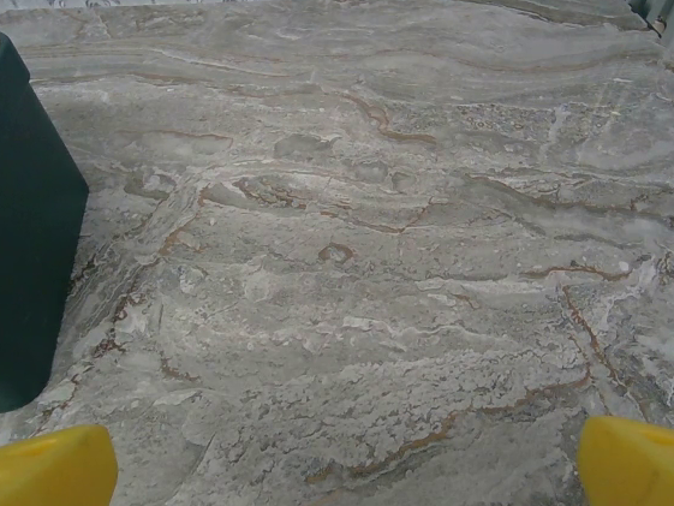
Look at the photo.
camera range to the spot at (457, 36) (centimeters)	33
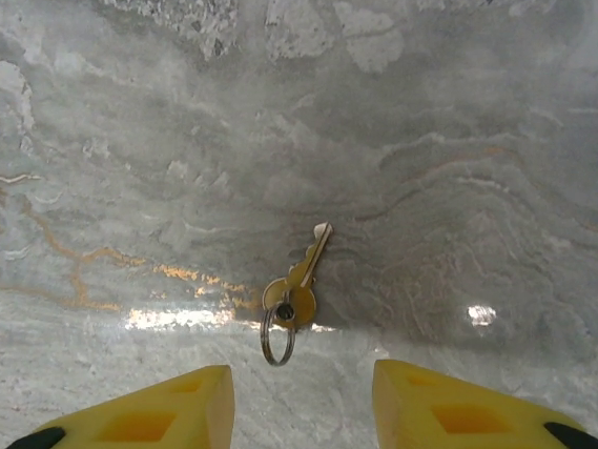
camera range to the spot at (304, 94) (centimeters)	9
